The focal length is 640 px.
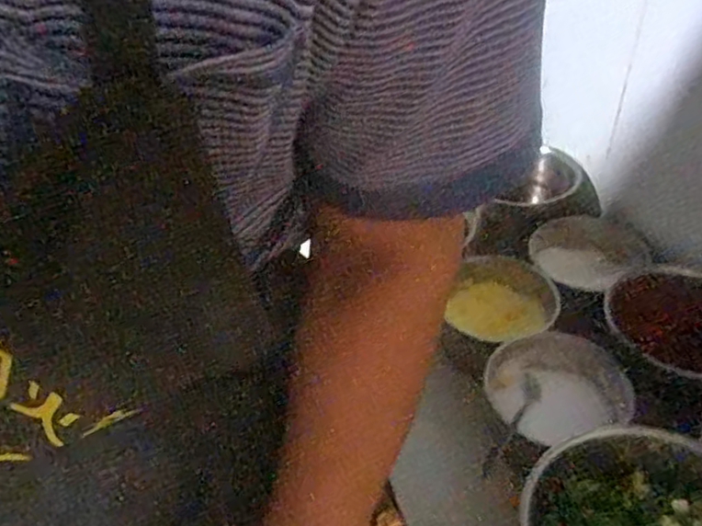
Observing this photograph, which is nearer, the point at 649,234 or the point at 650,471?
the point at 650,471

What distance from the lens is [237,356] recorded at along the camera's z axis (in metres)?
0.345

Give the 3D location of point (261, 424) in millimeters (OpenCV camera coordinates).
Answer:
(-50, 89, 356)

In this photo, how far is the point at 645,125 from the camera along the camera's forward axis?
0.663 metres

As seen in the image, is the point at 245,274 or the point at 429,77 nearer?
the point at 429,77

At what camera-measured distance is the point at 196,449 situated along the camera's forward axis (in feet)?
1.134

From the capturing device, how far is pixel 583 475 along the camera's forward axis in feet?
1.582

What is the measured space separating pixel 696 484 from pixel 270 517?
0.303 metres

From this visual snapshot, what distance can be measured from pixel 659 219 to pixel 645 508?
0.329 metres

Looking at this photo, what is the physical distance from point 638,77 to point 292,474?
0.527 meters

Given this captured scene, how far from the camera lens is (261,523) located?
0.356m

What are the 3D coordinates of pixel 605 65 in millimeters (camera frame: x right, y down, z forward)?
(267, -206, 673)

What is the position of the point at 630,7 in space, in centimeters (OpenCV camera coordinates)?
(27.3, -24.9, 62.7)

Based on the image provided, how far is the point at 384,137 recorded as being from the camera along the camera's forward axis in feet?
0.935

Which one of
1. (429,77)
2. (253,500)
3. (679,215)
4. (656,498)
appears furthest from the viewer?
(679,215)

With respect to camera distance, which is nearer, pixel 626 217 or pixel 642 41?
pixel 642 41

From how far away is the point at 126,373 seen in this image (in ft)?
1.045

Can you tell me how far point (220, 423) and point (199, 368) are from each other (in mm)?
35

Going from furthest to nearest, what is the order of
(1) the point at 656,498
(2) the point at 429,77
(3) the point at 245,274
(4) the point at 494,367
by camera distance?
(4) the point at 494,367 > (1) the point at 656,498 > (3) the point at 245,274 > (2) the point at 429,77

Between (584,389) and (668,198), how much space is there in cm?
23.8

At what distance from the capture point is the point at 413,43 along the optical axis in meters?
0.248

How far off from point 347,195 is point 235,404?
132 mm

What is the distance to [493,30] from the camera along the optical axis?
26.7cm
